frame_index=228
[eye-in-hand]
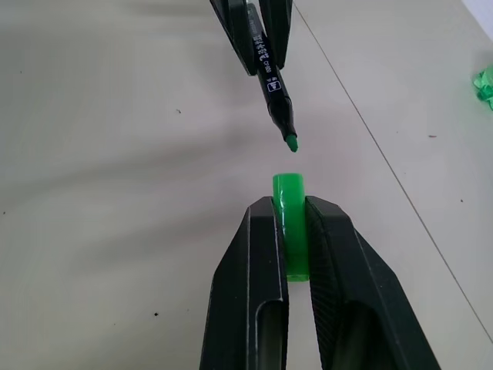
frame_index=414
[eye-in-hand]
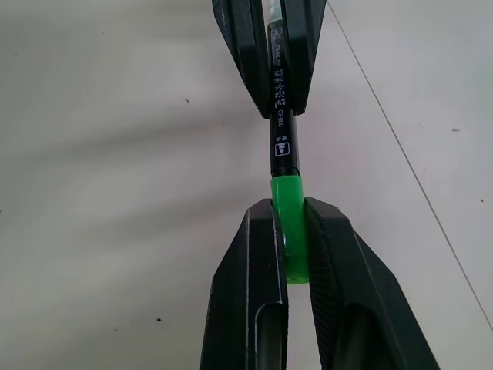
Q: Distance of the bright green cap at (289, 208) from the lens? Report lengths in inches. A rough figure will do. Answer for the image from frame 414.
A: 4 inches.
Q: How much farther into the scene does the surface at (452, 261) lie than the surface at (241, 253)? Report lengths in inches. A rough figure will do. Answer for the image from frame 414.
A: 6 inches.
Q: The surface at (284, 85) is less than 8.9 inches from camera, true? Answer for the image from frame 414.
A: Yep.
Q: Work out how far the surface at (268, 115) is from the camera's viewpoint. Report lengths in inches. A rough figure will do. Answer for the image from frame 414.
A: 5 inches.
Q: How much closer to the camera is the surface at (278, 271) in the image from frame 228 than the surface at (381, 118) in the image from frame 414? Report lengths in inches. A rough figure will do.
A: 7 inches.
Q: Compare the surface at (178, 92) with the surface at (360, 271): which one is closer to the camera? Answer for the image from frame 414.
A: The surface at (360, 271).
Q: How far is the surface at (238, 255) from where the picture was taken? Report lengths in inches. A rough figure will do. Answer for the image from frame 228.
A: 3 inches.
